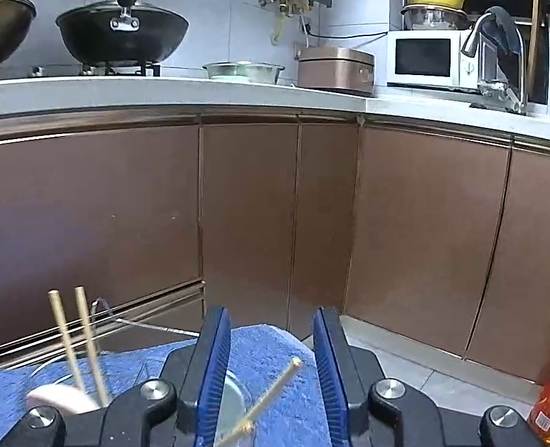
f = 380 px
pixel (x=362, y=171) z distance from camera: 1131 mm.
d_depth(pixel (x=360, y=321), pixel (x=14, y=333)): 787 mm.
pixel (x=373, y=446) distance to camera: 68 mm.
pixel (x=413, y=35) depth (from camera): 1400 mm.
Distance (pixel (x=360, y=321), pixel (x=362, y=171)): 508 mm.
est. distance pixel (x=468, y=208) to pixel (x=413, y=35): 890 mm.
